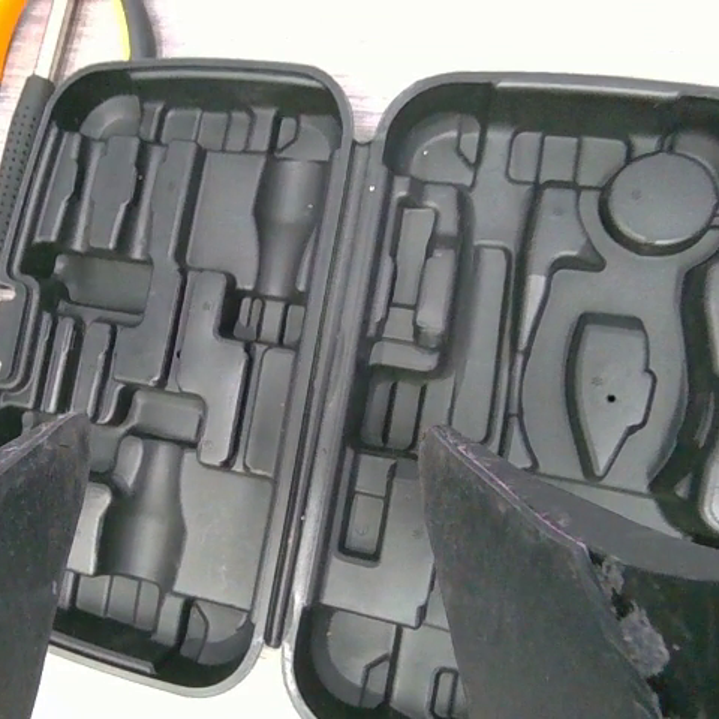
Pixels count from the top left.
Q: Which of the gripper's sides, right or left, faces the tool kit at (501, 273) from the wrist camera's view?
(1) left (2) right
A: 2
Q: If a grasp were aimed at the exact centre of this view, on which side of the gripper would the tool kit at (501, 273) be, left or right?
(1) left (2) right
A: 2
